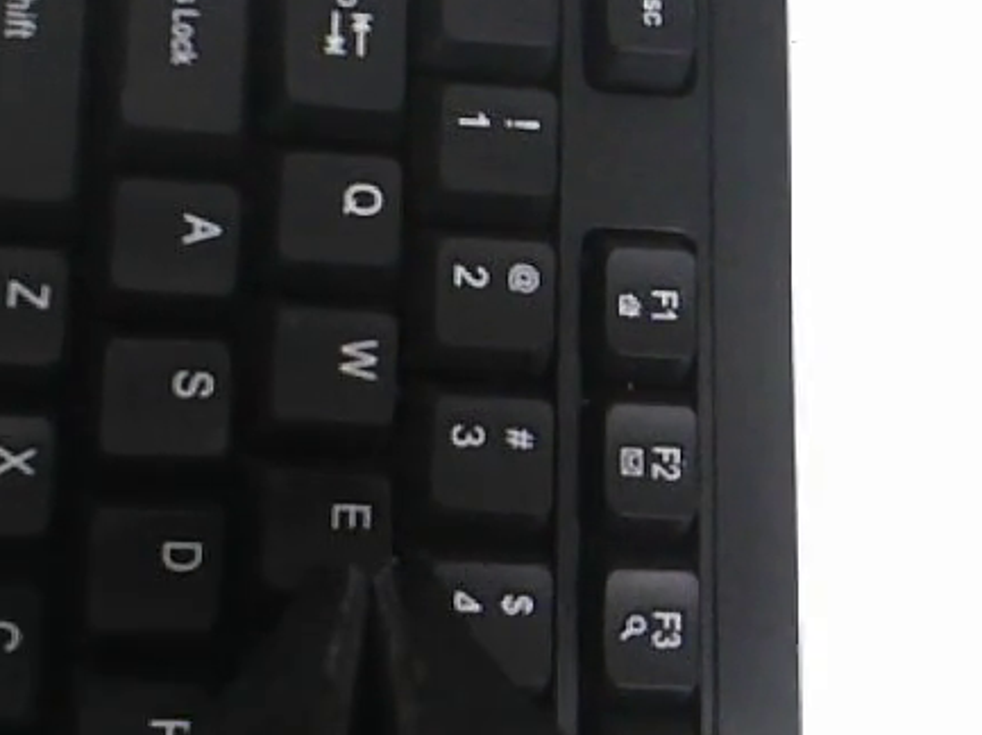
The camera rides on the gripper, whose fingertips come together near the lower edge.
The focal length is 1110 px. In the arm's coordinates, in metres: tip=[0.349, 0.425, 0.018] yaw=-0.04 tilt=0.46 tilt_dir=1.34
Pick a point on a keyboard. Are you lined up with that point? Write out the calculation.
Keyboard: at (125, 259)
Going straight down, the gripper lands at: (363, 696)
Error right in the picture: about -0.028 m
Error up in the picture: about 0.049 m
Picture right, in the arm's axes = (cos(yaw), sin(yaw)) = (cos(-0.04), sin(-0.04)) = (0.999, -0.040)
Picture up, in the arm's axes = (-sin(yaw), cos(yaw)) = (0.040, 0.999)
Move = error right * picture right + error up * picture up = -0.028 * (0.999, -0.040) + 0.049 * (0.040, 0.999) = (-0.026, 0.050) m
Target = tip + move = (0.349, 0.425) + (-0.026, 0.050) = (0.323, 0.475) m
Length of the move = sqrt((-0.026)^2 + 0.050^2) = 0.056 m
Lined up (within 0.02 m)? 0.056 >= 0.02, so no
